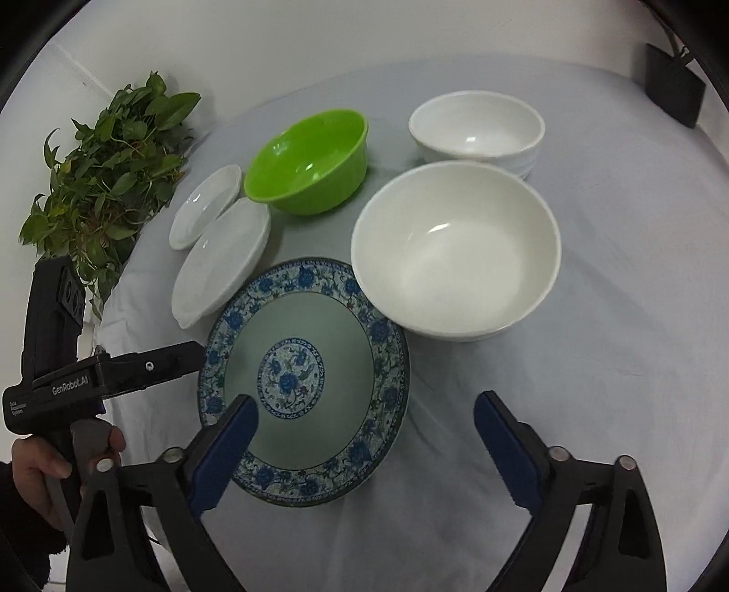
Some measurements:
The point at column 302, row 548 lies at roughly 0.137 m from the camera.
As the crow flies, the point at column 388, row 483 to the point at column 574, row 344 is 0.136 m.
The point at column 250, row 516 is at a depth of 0.156 m.
